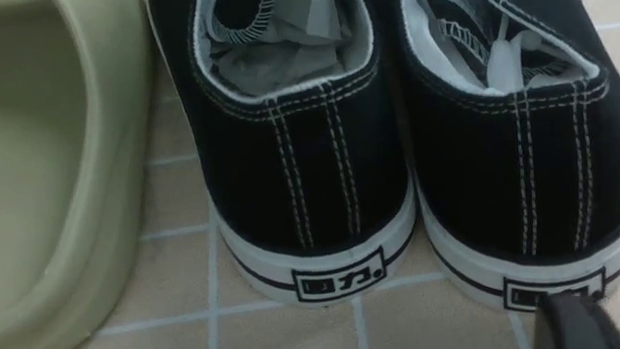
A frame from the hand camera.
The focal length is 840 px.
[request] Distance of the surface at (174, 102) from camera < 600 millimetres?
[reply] Yes.
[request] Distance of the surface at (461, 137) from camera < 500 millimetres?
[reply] Yes.
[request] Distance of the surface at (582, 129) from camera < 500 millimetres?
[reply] Yes.
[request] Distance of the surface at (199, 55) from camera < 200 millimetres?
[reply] No.
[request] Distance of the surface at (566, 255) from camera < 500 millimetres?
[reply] Yes.
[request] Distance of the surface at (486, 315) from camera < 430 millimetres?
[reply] Yes.
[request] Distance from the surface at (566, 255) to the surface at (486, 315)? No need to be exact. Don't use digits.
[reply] Forty-two millimetres.
